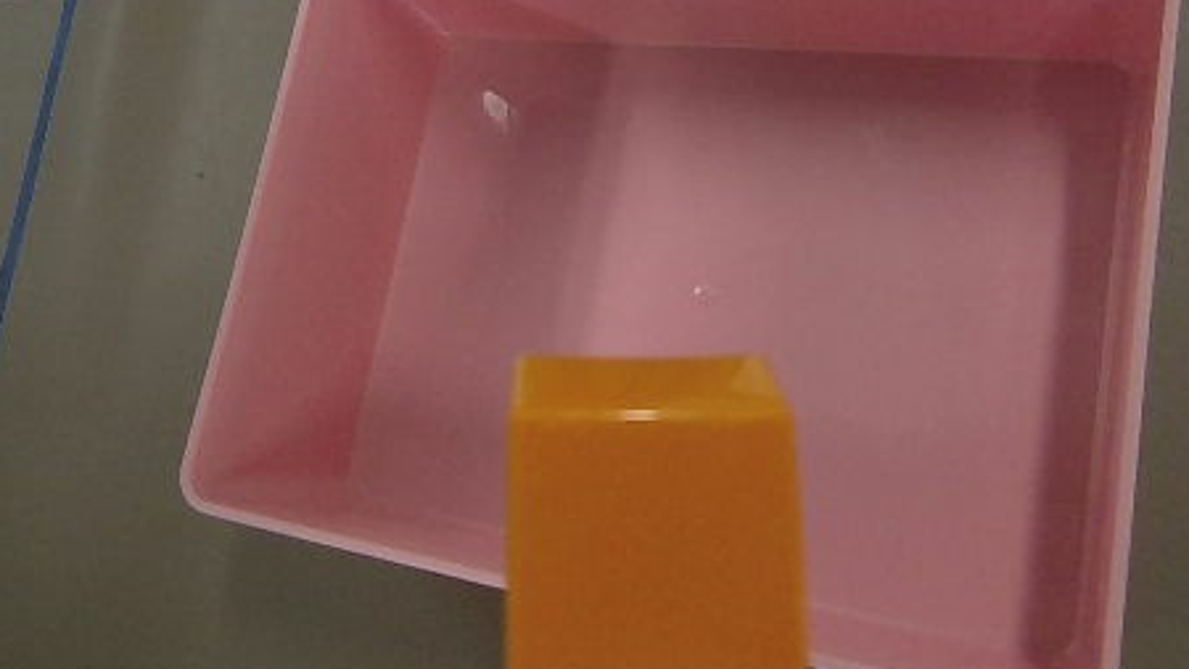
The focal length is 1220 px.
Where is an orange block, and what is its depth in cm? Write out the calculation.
Position in the image: (656, 596)
Edge pixels: (508, 596), (801, 596)
Size in pixels = 801 - 508 = 293 px
Physical size ~ 2.8 cm
Depth = focal length * physical size / size in pixels = 1220 * 2.8 / 293 = 11.7 cm
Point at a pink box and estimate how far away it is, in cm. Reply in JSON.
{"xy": [854, 149], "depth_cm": 49.6}
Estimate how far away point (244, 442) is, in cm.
48.7
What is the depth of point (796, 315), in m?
0.486
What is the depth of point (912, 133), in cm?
48.8
